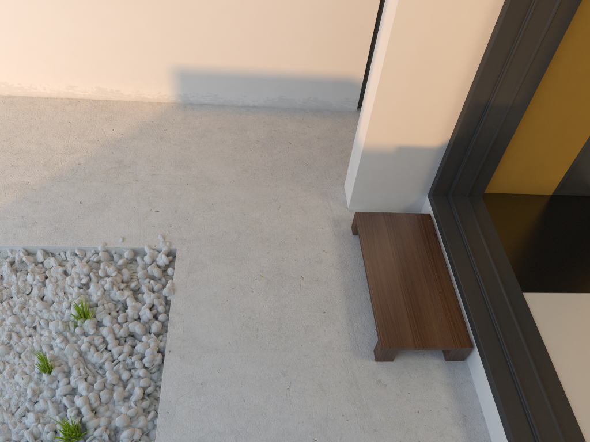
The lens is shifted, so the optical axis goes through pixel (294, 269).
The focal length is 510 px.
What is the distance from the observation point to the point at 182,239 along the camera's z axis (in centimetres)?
222

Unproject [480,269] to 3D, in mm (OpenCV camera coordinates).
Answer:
(754, 2, 2066)

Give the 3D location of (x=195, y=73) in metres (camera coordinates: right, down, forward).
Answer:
(-0.53, -1.05, 2.72)

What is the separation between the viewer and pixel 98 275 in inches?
82.4

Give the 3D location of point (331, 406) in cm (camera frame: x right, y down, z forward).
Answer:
(13, 48, 179)

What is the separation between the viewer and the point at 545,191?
7.94 ft

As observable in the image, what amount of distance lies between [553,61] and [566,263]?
815 millimetres

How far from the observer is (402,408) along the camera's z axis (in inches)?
71.3

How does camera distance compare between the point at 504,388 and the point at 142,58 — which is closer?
the point at 504,388

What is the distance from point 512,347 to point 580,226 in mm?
845

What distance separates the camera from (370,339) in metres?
1.98

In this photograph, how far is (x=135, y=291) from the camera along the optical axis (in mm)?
2085

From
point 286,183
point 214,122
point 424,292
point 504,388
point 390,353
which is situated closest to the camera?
point 504,388

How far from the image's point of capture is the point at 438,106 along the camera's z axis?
2.01m

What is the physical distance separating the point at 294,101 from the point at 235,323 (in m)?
1.50

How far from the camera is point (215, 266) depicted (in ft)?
7.02

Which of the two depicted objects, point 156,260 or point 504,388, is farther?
point 156,260

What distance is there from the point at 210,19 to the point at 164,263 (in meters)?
1.27

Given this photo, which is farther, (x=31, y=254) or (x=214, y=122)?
(x=214, y=122)

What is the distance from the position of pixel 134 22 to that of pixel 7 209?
1.09 m

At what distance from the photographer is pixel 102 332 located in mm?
1873

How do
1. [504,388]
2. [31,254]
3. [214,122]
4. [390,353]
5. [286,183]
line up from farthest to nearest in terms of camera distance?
[214,122]
[286,183]
[31,254]
[390,353]
[504,388]

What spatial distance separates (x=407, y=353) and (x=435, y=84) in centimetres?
103
